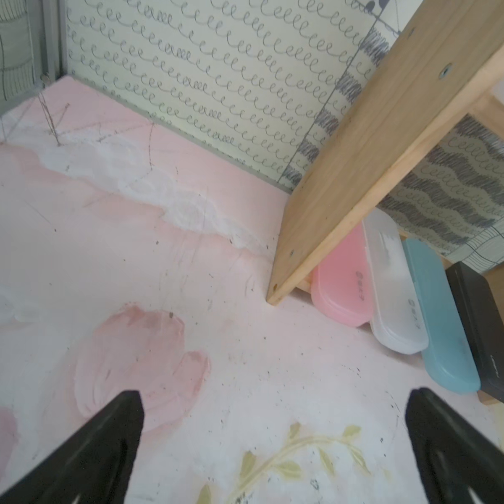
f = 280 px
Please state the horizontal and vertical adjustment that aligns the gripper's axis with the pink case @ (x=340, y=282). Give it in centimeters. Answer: 7.3 right, 9.0 down
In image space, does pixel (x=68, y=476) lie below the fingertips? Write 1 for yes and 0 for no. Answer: 1
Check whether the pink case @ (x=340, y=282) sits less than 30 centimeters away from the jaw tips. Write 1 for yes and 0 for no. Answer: 1
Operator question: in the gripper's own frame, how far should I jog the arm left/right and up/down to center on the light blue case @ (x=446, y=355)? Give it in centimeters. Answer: 20.4 right, 17.3 down
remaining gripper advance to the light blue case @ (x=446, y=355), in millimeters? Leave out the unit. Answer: 181
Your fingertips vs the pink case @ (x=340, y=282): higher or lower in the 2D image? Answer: lower
